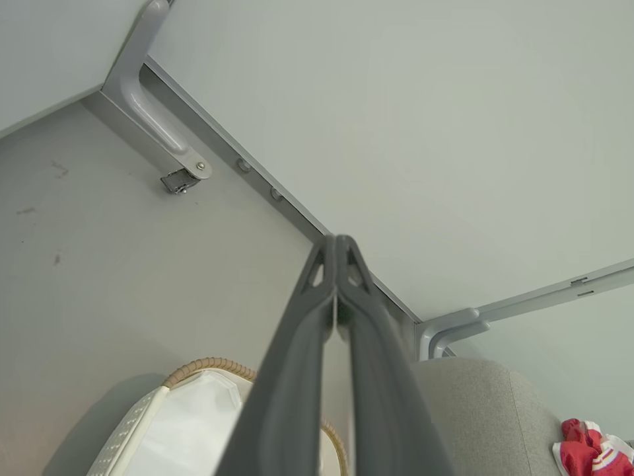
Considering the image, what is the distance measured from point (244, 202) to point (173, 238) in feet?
0.64

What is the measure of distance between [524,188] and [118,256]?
0.70 metres

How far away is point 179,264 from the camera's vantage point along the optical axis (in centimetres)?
54.5

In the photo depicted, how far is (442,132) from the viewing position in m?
0.55

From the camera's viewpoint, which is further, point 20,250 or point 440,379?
point 440,379

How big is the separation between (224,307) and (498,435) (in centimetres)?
49.1

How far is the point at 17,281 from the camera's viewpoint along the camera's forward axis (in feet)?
1.26

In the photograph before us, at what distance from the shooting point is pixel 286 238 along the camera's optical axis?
76.6 centimetres

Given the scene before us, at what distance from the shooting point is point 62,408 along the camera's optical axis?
36.7 centimetres

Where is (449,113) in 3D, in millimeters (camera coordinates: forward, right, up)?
(522, 222, 209)

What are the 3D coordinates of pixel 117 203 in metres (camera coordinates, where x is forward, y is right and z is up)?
(0.509, -0.315, 0.054)

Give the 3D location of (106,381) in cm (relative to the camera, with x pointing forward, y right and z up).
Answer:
(40.9, -26.6, -18.1)

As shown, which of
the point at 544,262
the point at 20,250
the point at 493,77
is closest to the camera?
the point at 20,250

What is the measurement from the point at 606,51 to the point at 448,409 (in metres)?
0.60

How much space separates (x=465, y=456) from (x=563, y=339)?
0.57m

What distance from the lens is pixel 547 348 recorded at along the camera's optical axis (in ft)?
2.92

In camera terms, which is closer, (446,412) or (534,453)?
(534,453)

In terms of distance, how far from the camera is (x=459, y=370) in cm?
59.8

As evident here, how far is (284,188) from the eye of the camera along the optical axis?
2.316 ft

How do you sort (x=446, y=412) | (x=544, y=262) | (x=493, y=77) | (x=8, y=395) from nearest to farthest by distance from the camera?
(x=8, y=395) → (x=493, y=77) → (x=446, y=412) → (x=544, y=262)

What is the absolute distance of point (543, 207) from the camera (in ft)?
1.97

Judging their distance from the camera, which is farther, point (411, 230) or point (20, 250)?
point (411, 230)

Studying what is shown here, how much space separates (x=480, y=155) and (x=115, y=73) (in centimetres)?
60.1
